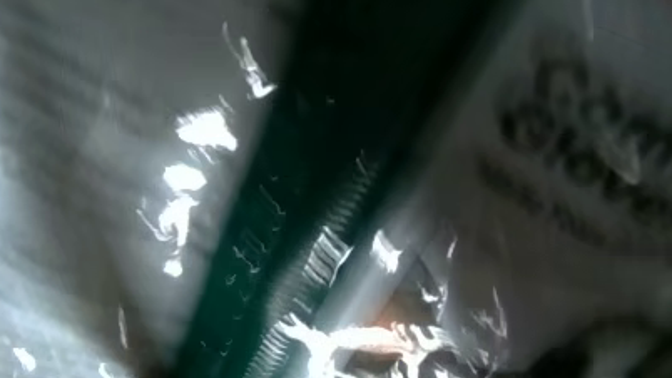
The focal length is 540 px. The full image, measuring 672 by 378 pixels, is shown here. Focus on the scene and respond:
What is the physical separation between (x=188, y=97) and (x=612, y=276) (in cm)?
6.1

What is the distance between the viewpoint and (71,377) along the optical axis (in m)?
0.098

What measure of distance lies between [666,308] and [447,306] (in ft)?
0.103

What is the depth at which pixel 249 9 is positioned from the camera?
64mm

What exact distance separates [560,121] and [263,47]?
0.036m

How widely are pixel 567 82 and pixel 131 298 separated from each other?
71 millimetres

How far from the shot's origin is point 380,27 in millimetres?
62

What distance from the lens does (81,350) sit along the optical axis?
0.095m

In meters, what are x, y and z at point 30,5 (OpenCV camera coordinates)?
(-0.036, -0.021, 0.068)

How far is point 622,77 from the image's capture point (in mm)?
59

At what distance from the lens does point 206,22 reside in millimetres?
65

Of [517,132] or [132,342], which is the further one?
[132,342]

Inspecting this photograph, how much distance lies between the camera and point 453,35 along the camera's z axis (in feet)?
0.200

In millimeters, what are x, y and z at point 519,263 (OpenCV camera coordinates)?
(25, 10, 73)

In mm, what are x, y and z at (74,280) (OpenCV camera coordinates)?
(-41, 14, 87)

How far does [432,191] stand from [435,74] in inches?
0.61

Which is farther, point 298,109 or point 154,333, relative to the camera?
point 154,333

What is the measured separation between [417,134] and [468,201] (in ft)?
0.038

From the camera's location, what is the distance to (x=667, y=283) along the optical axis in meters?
0.071

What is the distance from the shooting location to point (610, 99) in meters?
0.061
